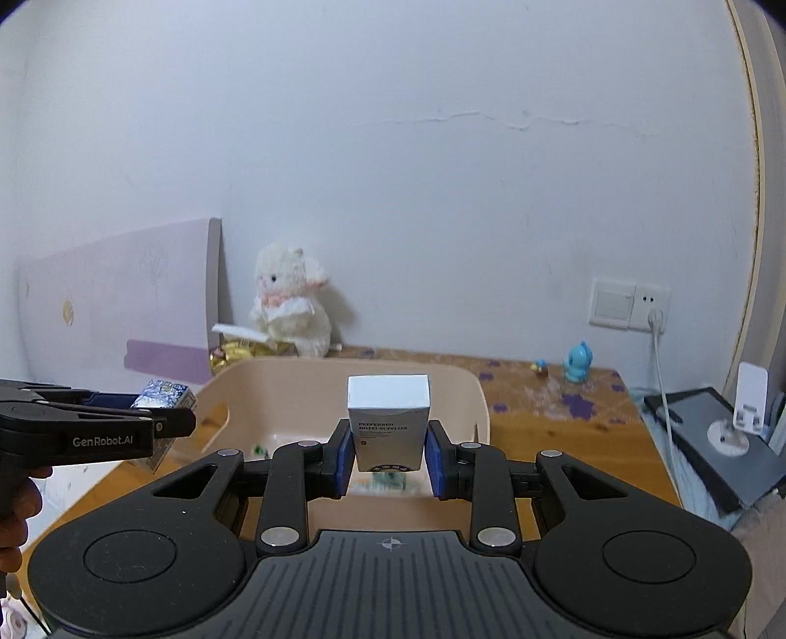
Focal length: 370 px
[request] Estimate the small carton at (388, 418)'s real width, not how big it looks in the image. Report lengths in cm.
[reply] about 2.7 cm
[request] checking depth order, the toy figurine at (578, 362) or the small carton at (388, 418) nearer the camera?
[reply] the small carton
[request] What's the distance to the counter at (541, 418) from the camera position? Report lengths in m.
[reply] about 0.520 m
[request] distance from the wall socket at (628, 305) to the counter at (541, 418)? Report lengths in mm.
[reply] about 311 mm
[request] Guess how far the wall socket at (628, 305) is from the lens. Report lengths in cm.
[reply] about 60.4 cm
